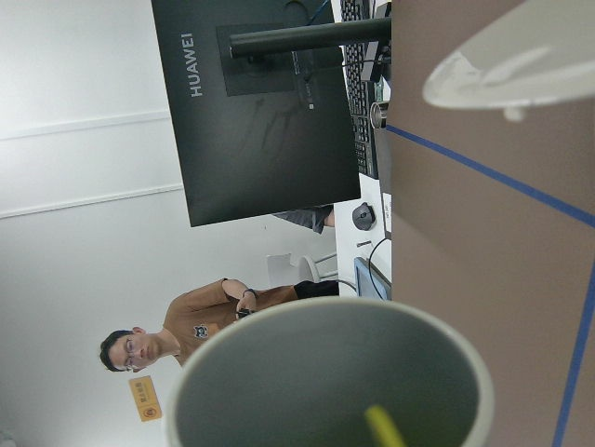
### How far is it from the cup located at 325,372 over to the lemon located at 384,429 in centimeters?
About 3.3 cm, straight-line.

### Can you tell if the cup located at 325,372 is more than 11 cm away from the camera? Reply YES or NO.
YES

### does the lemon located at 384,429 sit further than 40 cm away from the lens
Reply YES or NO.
NO

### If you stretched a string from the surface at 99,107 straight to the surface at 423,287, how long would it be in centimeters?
It comes to 223.3 cm.

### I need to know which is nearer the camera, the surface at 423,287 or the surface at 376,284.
It's the surface at 423,287.

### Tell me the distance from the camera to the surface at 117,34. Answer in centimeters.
I'd say 227.7 cm.

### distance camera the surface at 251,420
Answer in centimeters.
16.5 cm.

